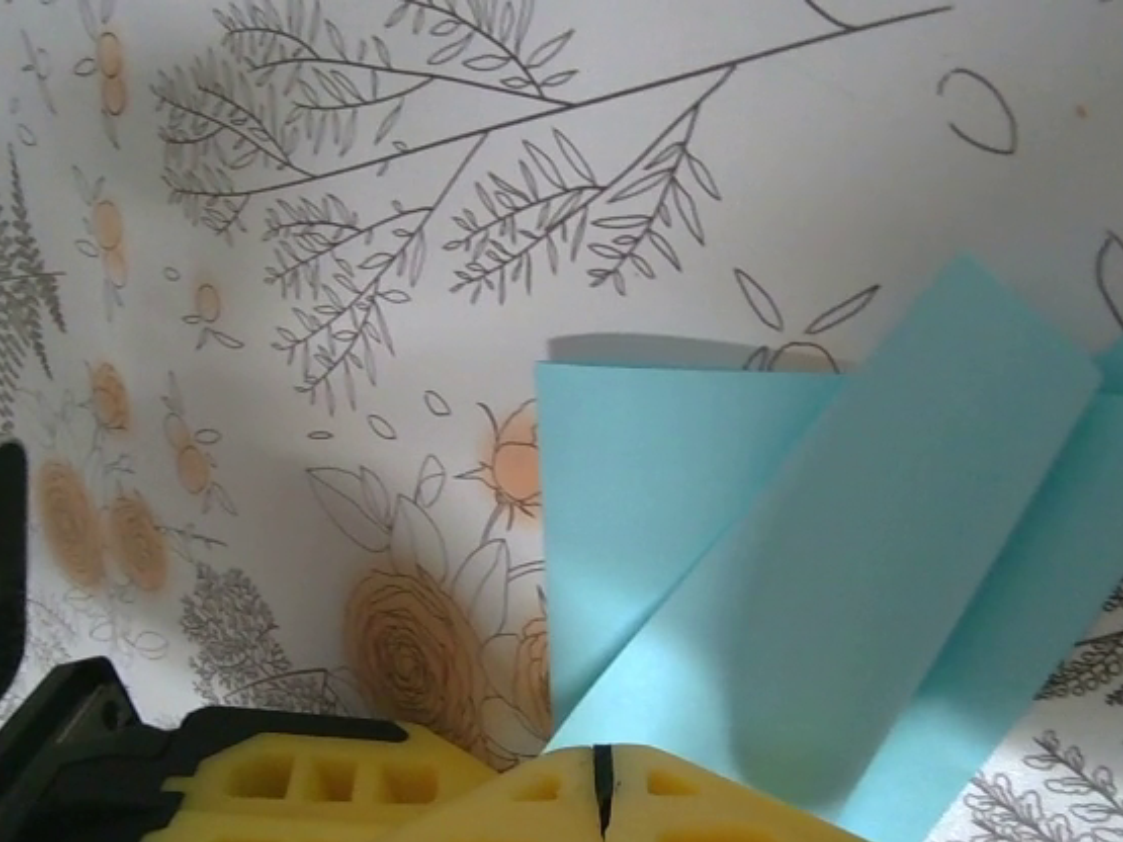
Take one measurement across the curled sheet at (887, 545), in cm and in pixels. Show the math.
True size: about 7.6 cm
Edge pixels: (542, 462), (1103, 597)
Apparent size = sqrt((1103 - 542)^2 + (597 - 462)^2) = 577 px
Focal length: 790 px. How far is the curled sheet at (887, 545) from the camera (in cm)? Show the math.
Depth = focal length * true size / apparent size = 790 * 7.6 / 577 = 10.4 cm
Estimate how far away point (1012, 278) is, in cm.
8.4
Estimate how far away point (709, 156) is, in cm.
10.0
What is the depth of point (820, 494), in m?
0.097
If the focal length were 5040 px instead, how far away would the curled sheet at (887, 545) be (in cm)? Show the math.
Depth = focal length * true size / apparent size = 5040 * 7.6 / 577 = 66.4 cm
